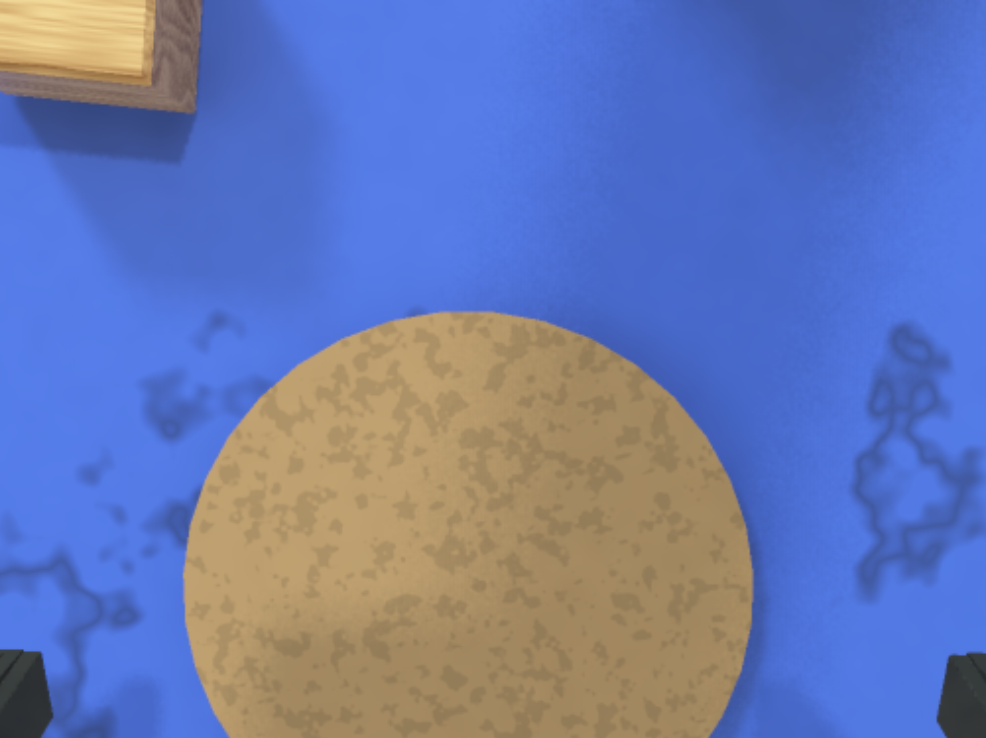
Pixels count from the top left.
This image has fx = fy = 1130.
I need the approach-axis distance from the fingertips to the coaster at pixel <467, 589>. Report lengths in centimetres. roughly 6.5 centimetres
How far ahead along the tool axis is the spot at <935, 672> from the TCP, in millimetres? roughly 65 millimetres
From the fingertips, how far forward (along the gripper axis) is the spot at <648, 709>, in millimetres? roughly 59 millimetres
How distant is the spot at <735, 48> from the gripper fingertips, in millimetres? roughly 121 millimetres
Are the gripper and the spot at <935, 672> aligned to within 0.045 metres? no
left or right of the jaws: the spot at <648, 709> right
